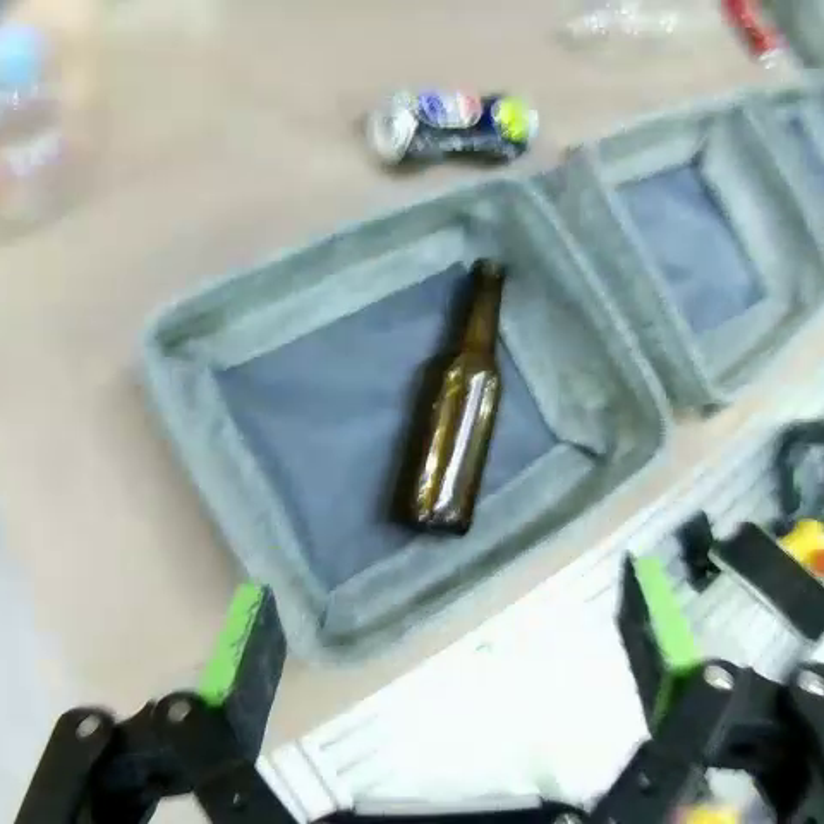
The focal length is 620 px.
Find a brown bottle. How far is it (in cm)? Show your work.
Position in the image: (452, 433)
Edge pixels: (428, 388), (496, 404)
Apparent span = √((496 − 428)² + (404 − 388)²) = 70 px
True span ≈ 4.5 cm
Distance from the camera = focal length × true span / apparent span = 620 × 4.5 / 70 = 39.9 cm
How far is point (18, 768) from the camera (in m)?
1.02
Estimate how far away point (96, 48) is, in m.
0.43
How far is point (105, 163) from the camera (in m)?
0.42
